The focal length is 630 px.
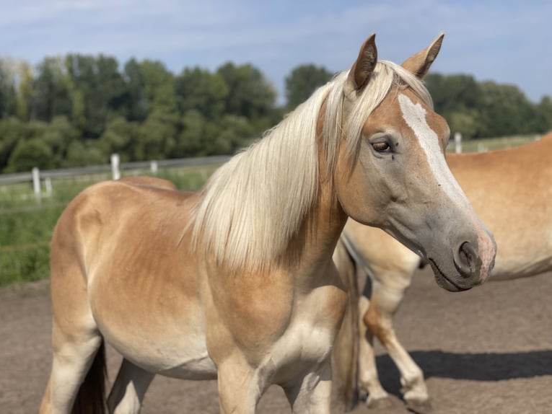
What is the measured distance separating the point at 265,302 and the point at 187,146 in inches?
1735

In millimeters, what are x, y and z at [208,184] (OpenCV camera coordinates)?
(-279, -93, 2578)

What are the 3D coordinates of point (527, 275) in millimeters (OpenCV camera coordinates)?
(1689, 457, 4208)

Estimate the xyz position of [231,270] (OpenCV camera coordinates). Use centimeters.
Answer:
(-16, 22, 222)

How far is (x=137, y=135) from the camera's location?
141ft

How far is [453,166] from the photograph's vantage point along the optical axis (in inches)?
169

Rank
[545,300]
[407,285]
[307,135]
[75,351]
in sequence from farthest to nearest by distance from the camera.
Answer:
[545,300] → [407,285] → [75,351] → [307,135]

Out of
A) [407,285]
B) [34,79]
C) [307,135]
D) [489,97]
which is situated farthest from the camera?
[489,97]

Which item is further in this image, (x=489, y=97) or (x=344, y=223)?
(x=489, y=97)

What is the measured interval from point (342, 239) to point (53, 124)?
3997cm

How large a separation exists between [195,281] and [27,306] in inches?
239

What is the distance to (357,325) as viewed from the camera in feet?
14.5

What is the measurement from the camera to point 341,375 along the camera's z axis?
393cm

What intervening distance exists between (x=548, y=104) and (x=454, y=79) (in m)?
9.78

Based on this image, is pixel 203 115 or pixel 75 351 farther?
pixel 203 115

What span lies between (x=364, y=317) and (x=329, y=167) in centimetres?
245

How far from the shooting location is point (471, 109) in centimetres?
5238

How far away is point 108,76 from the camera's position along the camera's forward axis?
5499 centimetres

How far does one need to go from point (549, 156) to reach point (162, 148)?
41086 mm

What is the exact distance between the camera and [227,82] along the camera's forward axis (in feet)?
200

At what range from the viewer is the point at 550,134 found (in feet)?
14.5

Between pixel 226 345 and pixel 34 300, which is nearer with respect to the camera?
pixel 226 345

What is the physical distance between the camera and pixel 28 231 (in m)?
9.54
